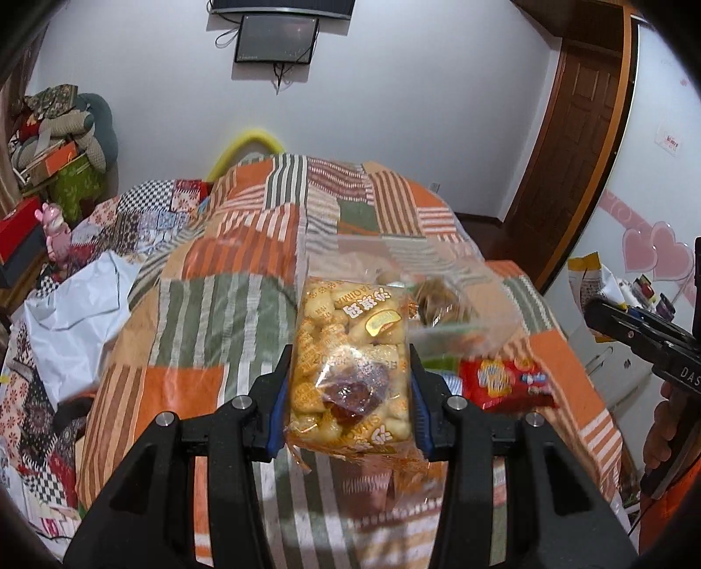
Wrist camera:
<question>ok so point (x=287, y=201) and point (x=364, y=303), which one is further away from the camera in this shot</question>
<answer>point (x=287, y=201)</answer>
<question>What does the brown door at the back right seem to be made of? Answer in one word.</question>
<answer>Wood</answer>
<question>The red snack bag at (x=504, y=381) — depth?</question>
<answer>25.1 centimetres</answer>
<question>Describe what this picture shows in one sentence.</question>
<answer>A black gripper holds up a clear packet of golden puffed snacks in front of a table draped with a striped, patchwork-patterned cloth, with a clear bin and other snacks on it, in a room with pale walls.</answer>
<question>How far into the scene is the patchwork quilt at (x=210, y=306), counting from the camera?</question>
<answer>29.7 centimetres</answer>
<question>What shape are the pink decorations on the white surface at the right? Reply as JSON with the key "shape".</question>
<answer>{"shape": "heart"}</answer>
